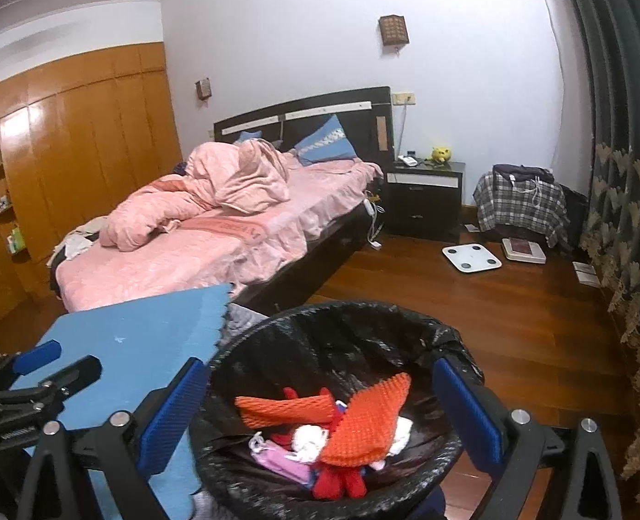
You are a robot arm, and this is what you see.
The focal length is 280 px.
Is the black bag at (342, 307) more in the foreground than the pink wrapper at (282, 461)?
Nope.
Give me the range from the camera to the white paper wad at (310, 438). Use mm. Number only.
328
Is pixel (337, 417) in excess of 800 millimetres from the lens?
Nope.
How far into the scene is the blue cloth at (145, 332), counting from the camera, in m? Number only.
0.455
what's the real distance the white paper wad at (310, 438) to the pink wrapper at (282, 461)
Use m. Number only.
0.051
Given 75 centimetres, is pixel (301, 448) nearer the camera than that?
Yep.
